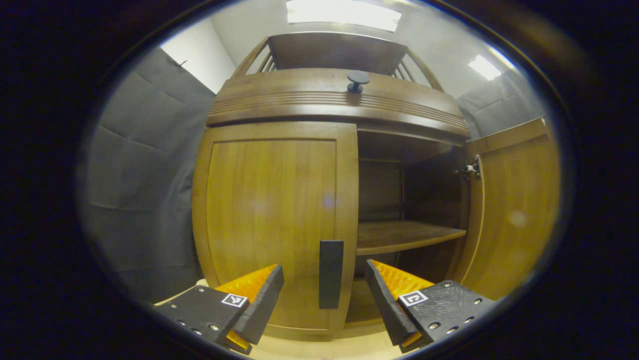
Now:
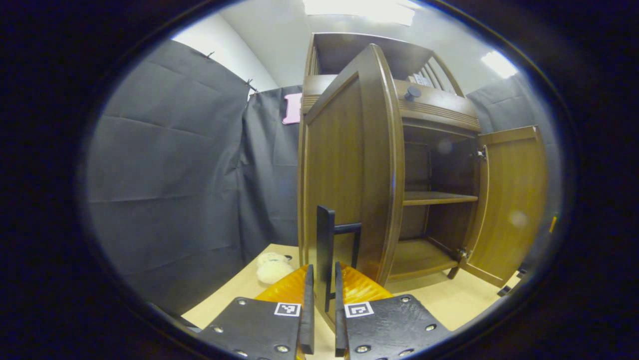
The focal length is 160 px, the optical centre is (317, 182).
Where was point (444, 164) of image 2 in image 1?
[421, 185]
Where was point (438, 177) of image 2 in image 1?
[412, 202]
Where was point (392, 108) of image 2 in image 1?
moved
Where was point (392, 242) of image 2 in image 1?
moved
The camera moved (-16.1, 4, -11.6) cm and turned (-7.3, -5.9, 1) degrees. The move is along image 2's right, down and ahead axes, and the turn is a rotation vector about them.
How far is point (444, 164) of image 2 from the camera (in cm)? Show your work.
In image 1: (421, 185)
Lens distortion: too large to triangulate
Depth by eye ≈ 54.6 cm
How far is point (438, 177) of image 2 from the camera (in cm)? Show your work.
In image 1: (412, 202)
Lens distortion: too large to triangulate
Depth by eye ≈ 58.3 cm
